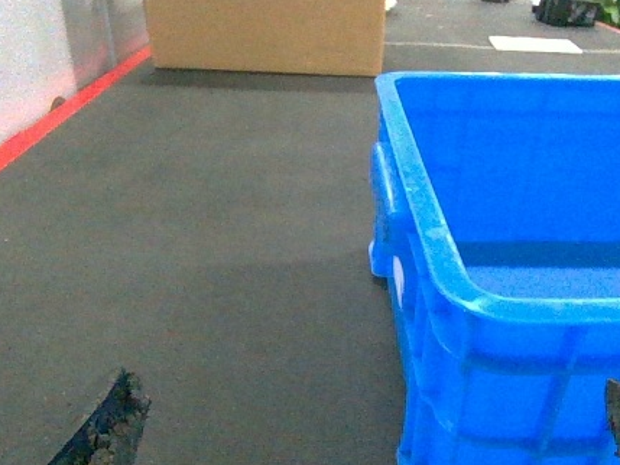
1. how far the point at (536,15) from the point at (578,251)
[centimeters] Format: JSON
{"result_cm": 158.9}
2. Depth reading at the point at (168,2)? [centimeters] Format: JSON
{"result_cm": 110.5}
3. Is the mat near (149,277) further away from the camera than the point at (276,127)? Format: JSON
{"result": false}
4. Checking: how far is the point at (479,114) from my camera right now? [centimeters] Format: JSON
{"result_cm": 49.6}
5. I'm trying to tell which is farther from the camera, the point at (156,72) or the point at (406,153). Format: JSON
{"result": "point at (156,72)"}
